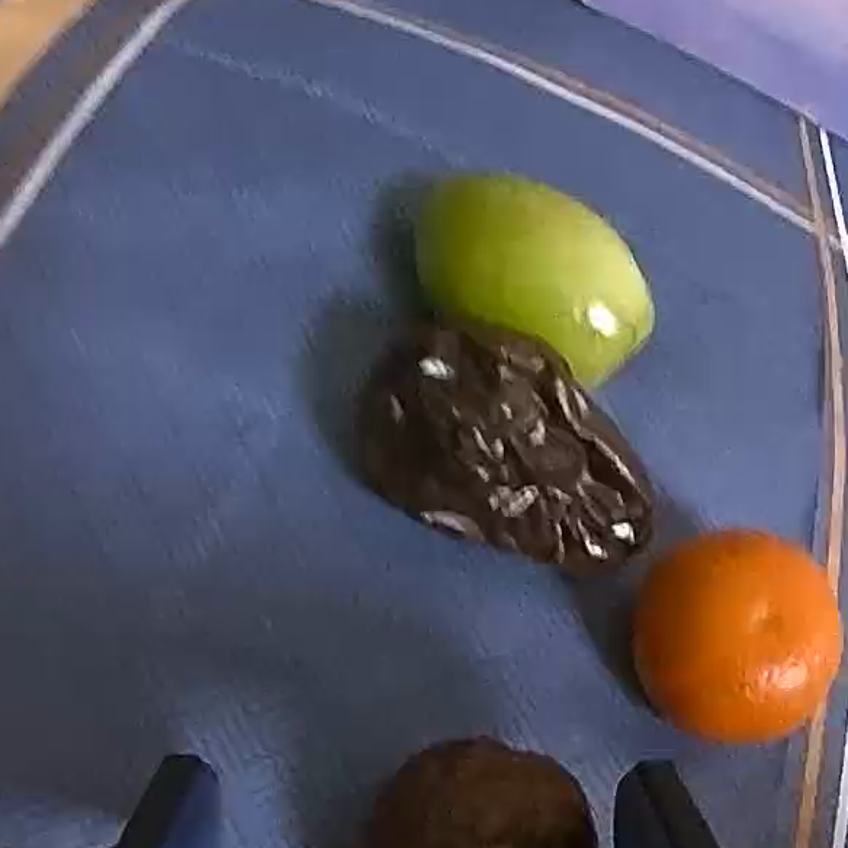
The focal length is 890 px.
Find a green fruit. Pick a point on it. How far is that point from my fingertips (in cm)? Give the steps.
Where the fingertips would meet: pixel (408, 768), depth ~ 13.1 cm
Green fruit: pixel (513, 254), depth ~ 15.3 cm
Forward = object depth - fingertip depth = 15.3 - 13.1 = 2.2 cm
Right of the fingertips ~ 1.9 cm
Down from the fingertips ~ -8.5 cm
Distance = sqrt(forward**2 + right**2 + down**2) = sqrt(2.2**2 + 1.9**2 + (-8.5)**2) = 9.0 cm
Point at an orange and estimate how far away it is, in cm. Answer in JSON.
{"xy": [739, 622], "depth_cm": 13.9}
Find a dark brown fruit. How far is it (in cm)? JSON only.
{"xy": [481, 845], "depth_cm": 10.9}
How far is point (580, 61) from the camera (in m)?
0.235
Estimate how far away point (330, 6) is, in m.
0.214
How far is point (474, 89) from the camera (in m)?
0.213
